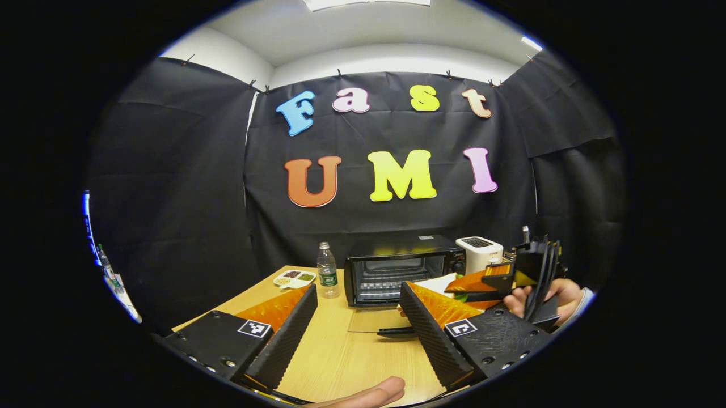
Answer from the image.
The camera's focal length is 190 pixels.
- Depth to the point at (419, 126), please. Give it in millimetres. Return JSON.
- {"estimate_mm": 870}
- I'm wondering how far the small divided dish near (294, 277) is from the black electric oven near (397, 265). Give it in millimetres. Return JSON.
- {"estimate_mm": 395}
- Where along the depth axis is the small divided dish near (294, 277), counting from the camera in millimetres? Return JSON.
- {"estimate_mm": 618}
